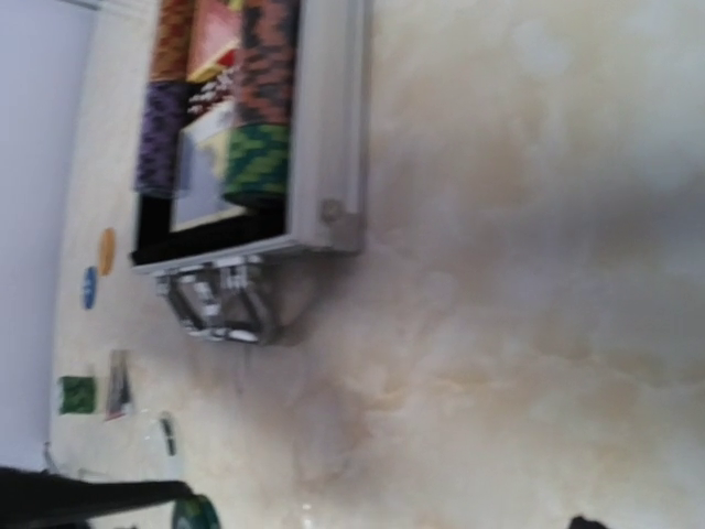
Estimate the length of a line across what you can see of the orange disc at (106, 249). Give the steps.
Real size ≈ 4.7 cm
Edge pixels: (105, 275), (108, 228)
Size in the image = √((108 − 105)² + (275 − 228)²) = 47 px
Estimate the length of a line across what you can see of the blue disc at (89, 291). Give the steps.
Real size ≈ 4.7 cm
Edge pixels: (88, 309), (91, 267)
Size in the image = √((91 − 88)² + (309 − 267)²) = 42 px
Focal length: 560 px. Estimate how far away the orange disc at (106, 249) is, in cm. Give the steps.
Distance = focal length × real size / size in the image = 560 × 4.7 / 47 = 56.0 cm
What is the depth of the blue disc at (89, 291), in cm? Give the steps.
Distance = focal length × real size / size in the image = 560 × 4.7 / 42 = 62.7 cm
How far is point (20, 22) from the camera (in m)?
0.77
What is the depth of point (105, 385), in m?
0.51
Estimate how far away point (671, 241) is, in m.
0.13
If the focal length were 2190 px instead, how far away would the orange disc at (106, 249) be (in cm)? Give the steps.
Distance = focal length × real size / size in the image = 2190 × 4.7 / 47 = 219.0 cm
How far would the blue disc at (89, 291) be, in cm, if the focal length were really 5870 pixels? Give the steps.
Distance = focal length × real size / size in the image = 5870 × 4.7 / 42 = 656.9 cm
